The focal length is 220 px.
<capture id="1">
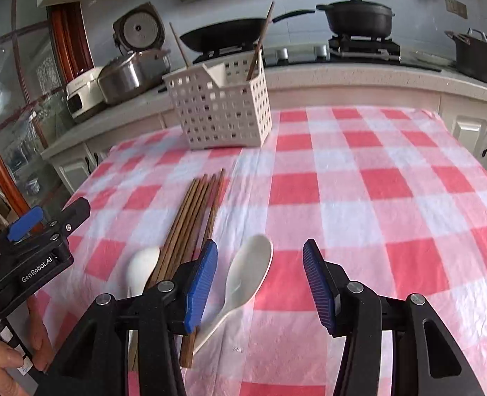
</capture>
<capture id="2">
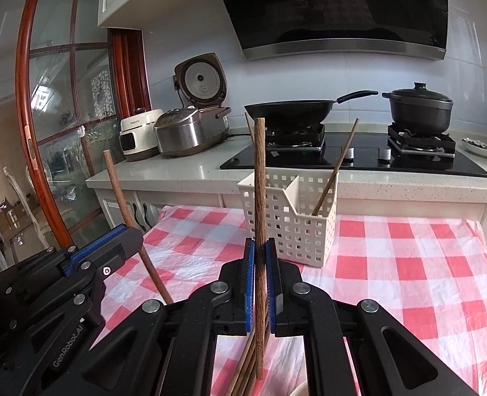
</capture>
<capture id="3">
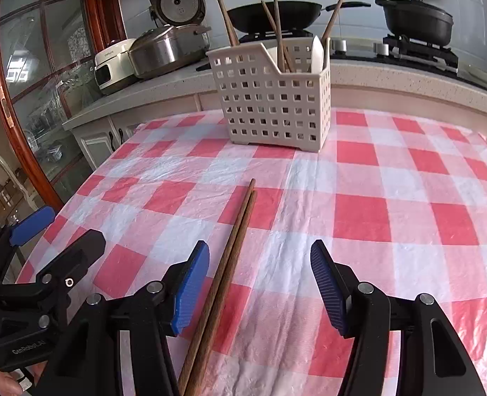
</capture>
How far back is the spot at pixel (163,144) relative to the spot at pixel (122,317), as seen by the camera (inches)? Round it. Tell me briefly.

About 13 inches further away.

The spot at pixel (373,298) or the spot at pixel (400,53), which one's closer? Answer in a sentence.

That would be the spot at pixel (373,298).

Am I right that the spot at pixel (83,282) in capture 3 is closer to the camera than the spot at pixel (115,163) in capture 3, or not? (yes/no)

Yes.

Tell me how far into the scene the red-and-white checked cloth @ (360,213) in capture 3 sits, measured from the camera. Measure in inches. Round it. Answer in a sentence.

It's about 7 inches away.

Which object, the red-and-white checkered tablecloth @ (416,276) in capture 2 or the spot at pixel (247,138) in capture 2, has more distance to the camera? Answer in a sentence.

The spot at pixel (247,138) in capture 2 is further.

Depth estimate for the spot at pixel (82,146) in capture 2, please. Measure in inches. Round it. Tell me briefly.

Depth: 39 inches.

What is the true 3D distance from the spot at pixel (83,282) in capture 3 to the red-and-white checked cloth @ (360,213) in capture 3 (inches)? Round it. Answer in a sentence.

They're about 12 inches apart.

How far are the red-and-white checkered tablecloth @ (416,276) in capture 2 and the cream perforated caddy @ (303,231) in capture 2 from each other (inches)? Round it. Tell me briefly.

Approximately 9 inches.

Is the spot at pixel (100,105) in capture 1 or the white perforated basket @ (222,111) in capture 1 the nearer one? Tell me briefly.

The white perforated basket @ (222,111) in capture 1, it seems.

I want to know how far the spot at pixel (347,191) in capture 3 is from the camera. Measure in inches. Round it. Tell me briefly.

Roughly 8 inches.

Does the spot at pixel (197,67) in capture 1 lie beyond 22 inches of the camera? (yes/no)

No.

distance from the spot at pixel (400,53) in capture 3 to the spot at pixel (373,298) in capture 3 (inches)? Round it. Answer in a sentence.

My estimate is 25 inches.

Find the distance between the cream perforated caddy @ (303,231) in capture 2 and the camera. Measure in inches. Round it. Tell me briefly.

13 inches.

